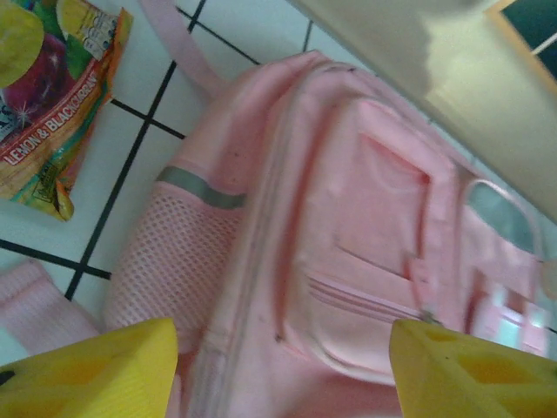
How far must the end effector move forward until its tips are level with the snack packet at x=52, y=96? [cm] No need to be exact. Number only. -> 10
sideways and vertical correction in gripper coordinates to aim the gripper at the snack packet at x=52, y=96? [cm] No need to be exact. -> 11 left, then 5 up
